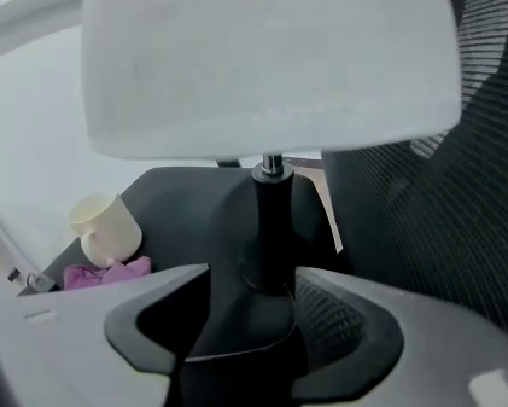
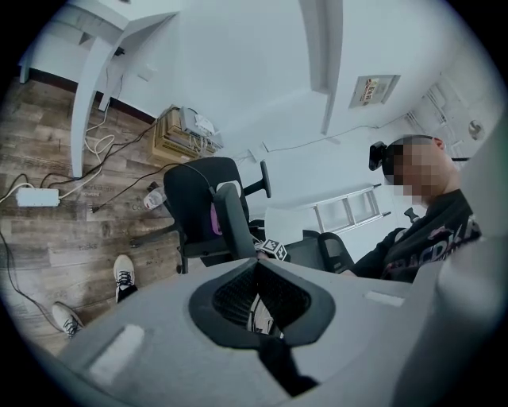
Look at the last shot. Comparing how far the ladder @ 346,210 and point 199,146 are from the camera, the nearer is point 199,146.
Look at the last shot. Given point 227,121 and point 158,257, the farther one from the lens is point 227,121.
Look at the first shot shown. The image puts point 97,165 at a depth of 72.0 centimetres.
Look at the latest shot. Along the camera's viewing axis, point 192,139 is 74.1 centimetres out.
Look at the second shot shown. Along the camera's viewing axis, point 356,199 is 124.4 centimetres out.
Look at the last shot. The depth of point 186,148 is 79.9 centimetres.
